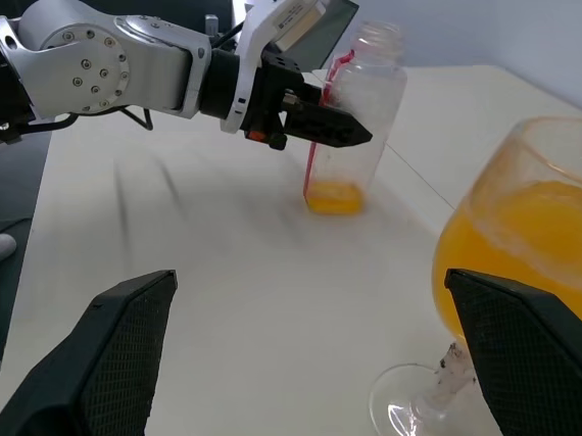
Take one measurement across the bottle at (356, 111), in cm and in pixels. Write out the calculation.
Actual span: about 15.7 cm
Opposite edges: (327, 212), (383, 23)
Span in the image = sqrt((383 - 327)^2 + (212 - 23)^2) = 197 px
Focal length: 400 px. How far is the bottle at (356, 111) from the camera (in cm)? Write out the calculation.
Distance from the camera = focal length * actual span / span in the image = 400 * 15.7 / 197 = 31.9 cm
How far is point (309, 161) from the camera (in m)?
0.35
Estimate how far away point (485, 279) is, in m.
0.09
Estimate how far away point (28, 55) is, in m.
0.23
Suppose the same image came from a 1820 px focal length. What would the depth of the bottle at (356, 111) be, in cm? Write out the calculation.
Distance from the camera = focal length * actual span / span in the image = 1820 * 15.7 / 197 = 145.0 cm
